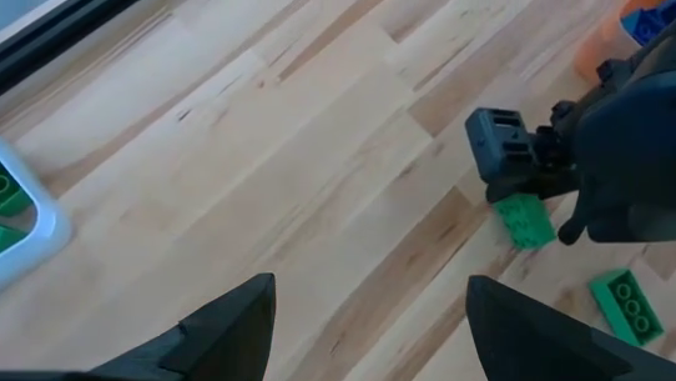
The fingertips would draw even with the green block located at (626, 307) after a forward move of 22.2 cm.
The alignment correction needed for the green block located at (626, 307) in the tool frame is 24.9 cm right and 14.1 cm down.
